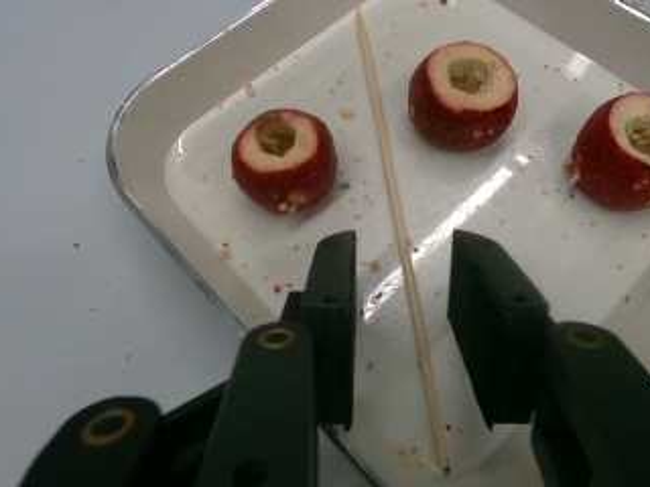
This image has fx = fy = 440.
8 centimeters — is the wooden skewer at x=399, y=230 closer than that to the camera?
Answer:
No
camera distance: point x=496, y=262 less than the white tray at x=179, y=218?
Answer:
Yes
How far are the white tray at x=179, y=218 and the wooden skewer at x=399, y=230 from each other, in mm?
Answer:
63 millimeters
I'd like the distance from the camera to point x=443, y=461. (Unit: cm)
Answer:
10.0 centimeters
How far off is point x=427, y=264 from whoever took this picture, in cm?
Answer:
12.0 centimeters
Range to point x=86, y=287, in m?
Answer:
0.131 meters
